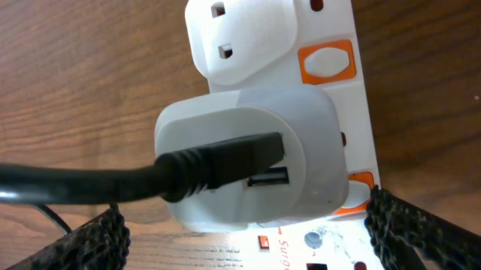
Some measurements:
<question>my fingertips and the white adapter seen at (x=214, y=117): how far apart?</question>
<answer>1.8 inches.</answer>
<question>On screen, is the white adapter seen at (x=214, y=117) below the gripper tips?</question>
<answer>No.</answer>
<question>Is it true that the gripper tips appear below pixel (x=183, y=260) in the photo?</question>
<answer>No.</answer>
